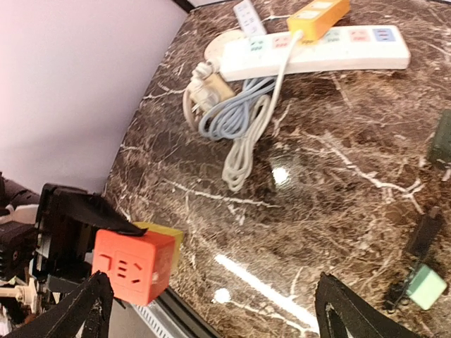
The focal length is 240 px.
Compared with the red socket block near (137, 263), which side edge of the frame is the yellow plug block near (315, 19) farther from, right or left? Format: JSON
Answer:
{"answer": "left"}
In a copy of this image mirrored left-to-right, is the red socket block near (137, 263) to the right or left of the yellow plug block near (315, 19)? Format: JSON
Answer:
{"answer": "right"}
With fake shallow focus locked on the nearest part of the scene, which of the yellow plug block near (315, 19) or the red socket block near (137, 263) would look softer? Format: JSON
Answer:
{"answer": "the yellow plug block"}
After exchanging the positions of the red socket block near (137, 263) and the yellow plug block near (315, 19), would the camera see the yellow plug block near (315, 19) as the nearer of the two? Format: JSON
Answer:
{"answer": "yes"}
